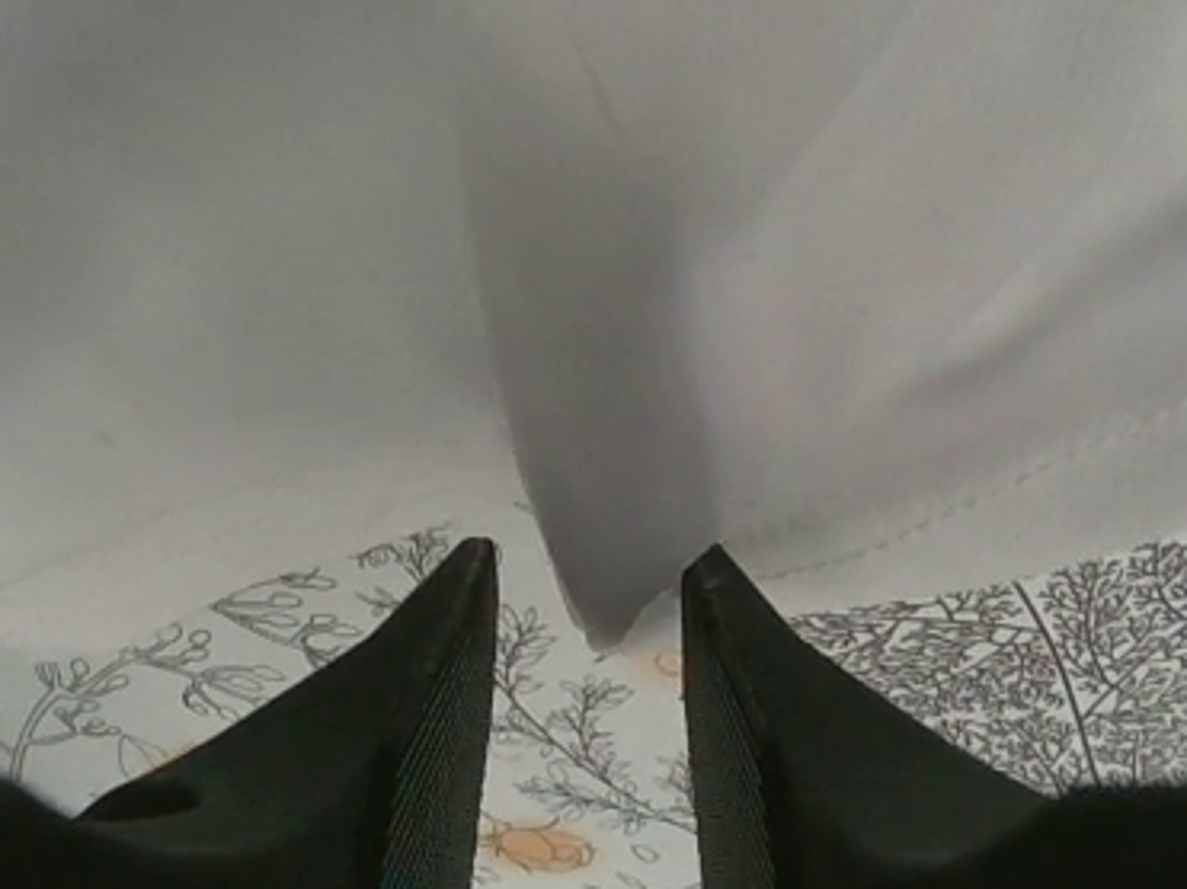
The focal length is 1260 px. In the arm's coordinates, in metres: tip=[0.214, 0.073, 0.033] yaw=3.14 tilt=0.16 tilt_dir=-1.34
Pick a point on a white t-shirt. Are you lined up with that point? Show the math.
White t-shirt: pixel (628, 260)
Spot straight below the gripper: (592, 440)
Offset right in the image ~ 0.004 m
Offset up in the image ~ 0.028 m
Image right, in the arm's axes = (cos(yaw), sin(yaw)) = (cos(3.14), sin(3.14)) = (-1.000, 0.002)
Image up, in the arm's axes = (-sin(yaw), cos(yaw)) = (-0.002, -1.000)
Move = offset right * image right + offset up * image up = 0.004 * (-1.000, 0.002) + 0.028 * (-0.002, -1.000) = (-0.004, -0.028) m
Target = tip + move = (0.214, 0.073) + (-0.004, -0.028) = (0.210, 0.045) m
Distance to move = sqrt((-0.004)**2 + (-0.028)**2) = 0.028 m
Lined up (within 0.02 m)? 0.028 >= 0.02, so no
